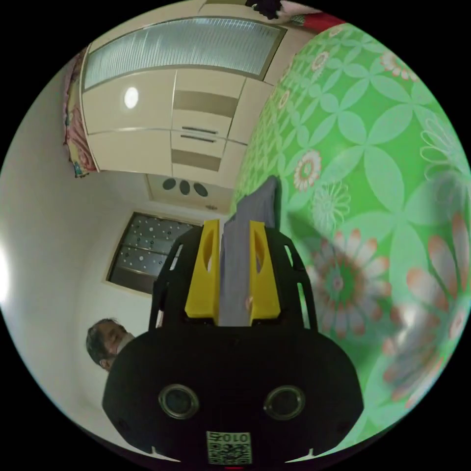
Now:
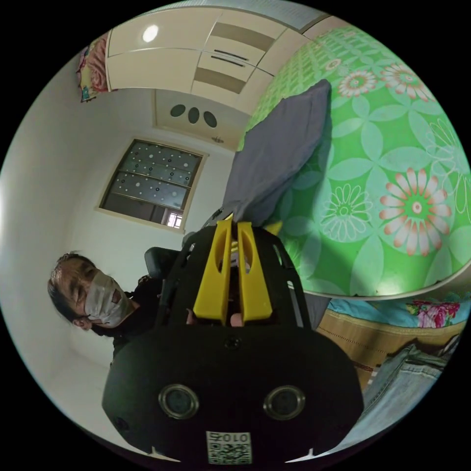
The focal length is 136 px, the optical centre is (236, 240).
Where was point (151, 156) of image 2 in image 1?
[151, 229]
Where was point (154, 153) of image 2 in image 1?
[153, 226]
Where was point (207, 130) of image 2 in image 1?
[200, 200]
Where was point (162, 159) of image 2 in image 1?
[161, 232]
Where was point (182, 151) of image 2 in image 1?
[180, 222]
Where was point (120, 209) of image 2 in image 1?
[127, 282]
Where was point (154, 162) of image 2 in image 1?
[155, 235]
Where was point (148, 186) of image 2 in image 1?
[151, 260]
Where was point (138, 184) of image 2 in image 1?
[141, 257]
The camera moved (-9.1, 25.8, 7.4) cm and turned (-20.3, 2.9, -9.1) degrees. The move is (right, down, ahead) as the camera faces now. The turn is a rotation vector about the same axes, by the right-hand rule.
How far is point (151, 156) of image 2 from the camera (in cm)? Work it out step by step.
In image 1: (151, 229)
Lens distortion: too large to triangulate
Depth by eye ≈ 186.9 cm
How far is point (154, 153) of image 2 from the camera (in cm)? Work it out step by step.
In image 1: (153, 226)
Lens distortion: too large to triangulate
Depth by eye ≈ 188.3 cm
